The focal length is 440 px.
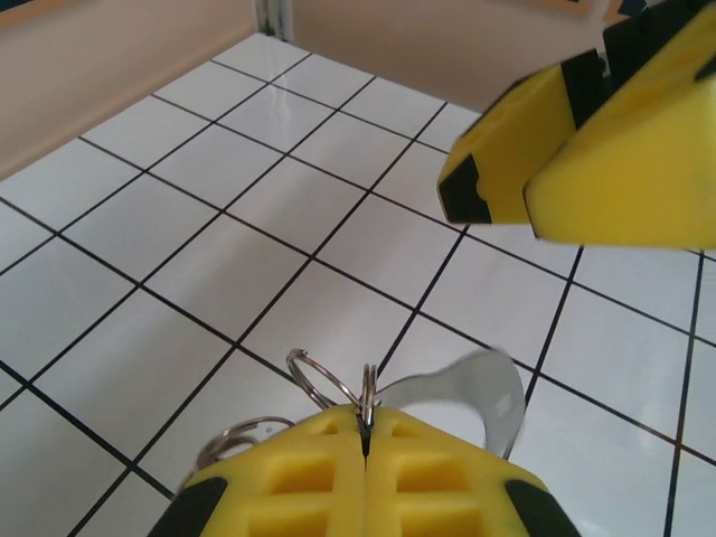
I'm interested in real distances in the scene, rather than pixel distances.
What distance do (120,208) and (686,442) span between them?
0.49 metres

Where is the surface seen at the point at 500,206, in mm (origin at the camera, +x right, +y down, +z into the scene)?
(47, -21, 145)

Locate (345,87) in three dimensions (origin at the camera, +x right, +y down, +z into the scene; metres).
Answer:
(-0.013, -0.228, 0.548)

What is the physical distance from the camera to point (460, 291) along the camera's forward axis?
0.37 meters

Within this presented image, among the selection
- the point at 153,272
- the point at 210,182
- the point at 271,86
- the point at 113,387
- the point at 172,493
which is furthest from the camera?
the point at 271,86

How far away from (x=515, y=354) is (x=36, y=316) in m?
0.36

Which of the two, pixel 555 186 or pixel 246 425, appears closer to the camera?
pixel 555 186

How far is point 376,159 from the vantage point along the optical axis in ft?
1.53

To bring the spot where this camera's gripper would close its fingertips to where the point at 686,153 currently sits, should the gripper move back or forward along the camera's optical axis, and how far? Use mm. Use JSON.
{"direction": "back", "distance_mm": 18}

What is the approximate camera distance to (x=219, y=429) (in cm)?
29.0

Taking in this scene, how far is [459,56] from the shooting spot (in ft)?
1.87

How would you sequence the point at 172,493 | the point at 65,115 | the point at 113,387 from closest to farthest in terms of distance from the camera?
the point at 172,493, the point at 113,387, the point at 65,115

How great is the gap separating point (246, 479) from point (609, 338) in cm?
35.7

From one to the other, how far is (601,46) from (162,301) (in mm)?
525

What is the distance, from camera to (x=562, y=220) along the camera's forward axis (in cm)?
9.8

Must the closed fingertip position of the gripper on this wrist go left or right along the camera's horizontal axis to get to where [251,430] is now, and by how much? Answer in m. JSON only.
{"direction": "left", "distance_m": 0.070}

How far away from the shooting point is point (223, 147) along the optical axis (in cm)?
46.5

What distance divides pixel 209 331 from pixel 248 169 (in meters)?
0.19

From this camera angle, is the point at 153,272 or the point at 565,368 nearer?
the point at 565,368

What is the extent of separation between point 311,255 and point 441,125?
243 millimetres

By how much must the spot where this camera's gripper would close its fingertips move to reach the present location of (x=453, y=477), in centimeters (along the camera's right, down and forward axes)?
(1.4, -0.1, -2.3)

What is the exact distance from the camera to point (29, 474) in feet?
0.88

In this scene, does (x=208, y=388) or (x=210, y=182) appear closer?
(x=208, y=388)

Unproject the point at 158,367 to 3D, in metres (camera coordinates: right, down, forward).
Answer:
(-0.141, 0.069, 0.314)

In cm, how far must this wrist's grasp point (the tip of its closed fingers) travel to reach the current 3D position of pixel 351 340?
24.2

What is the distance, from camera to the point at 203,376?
1.022 feet

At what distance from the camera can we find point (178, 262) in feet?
1.22
